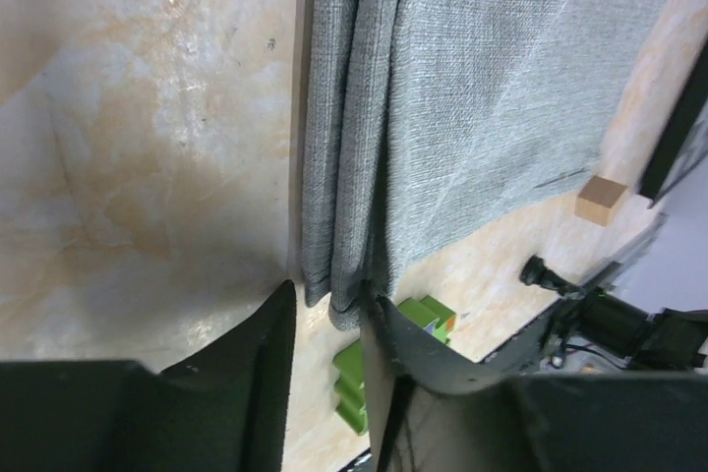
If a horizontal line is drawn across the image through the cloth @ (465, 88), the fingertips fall below it.
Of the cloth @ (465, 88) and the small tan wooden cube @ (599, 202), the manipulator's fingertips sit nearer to the cloth.
